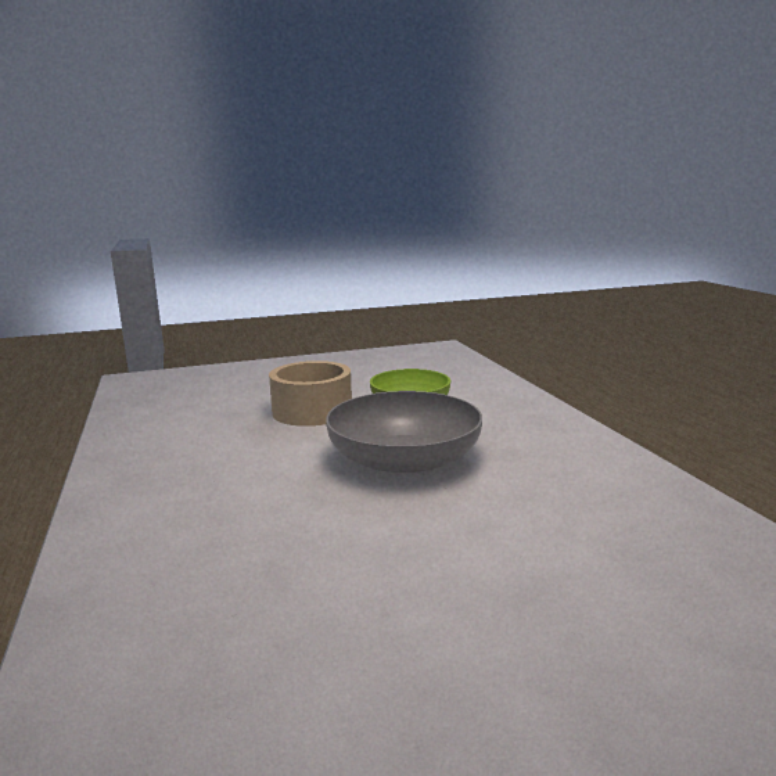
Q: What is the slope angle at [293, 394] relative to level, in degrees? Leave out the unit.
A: 90
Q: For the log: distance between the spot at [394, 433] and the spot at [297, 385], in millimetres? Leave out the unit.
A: 118
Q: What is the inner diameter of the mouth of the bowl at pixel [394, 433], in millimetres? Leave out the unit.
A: 143
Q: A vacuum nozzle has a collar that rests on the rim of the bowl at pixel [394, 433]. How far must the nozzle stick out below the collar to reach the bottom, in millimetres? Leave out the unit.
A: 38
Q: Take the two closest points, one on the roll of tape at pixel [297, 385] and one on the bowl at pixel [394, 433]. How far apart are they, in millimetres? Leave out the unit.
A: 48
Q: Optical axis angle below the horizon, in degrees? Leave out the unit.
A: 18
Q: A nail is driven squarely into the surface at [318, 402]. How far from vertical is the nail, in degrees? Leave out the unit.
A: 90
